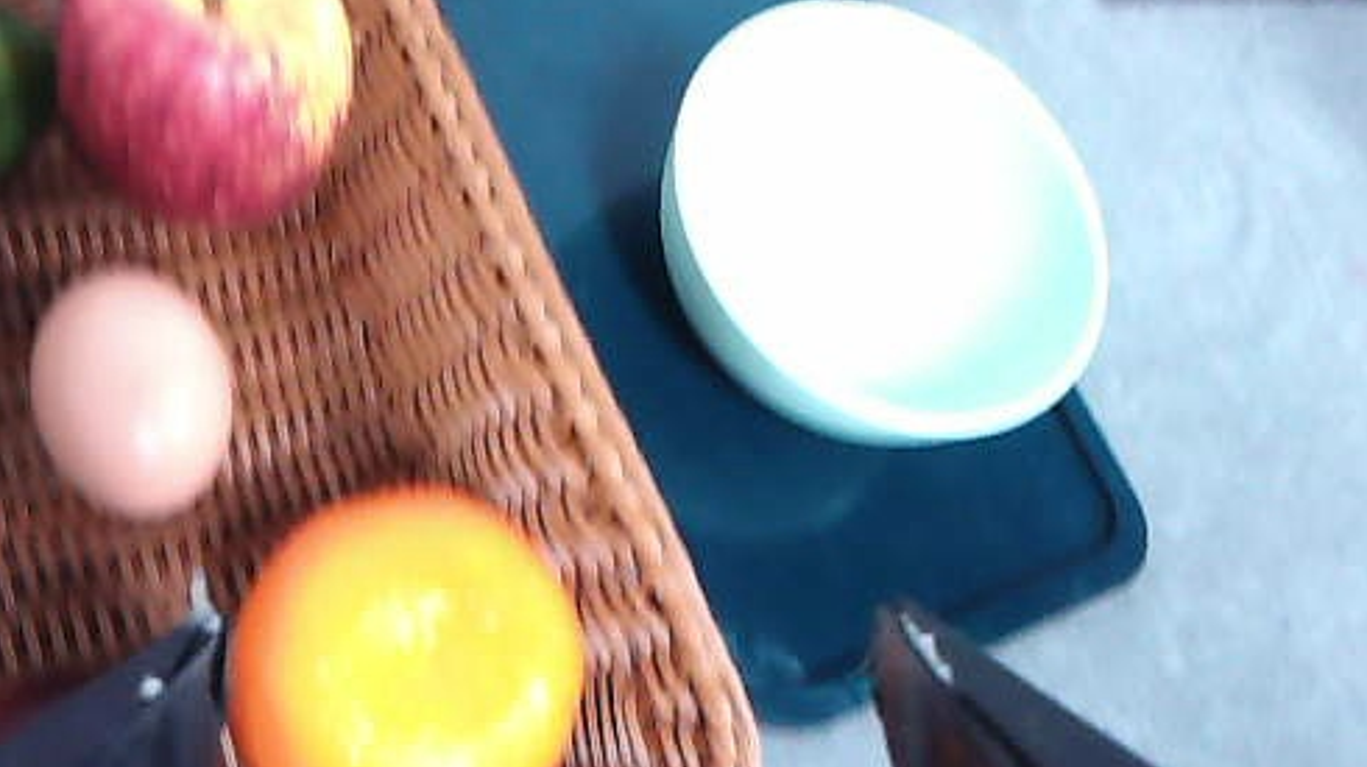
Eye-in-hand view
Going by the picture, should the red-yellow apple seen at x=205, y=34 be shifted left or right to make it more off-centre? left
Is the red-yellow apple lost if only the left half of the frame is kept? no
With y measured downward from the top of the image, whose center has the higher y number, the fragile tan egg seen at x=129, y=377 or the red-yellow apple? the fragile tan egg
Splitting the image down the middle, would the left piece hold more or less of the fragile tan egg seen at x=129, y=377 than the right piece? more
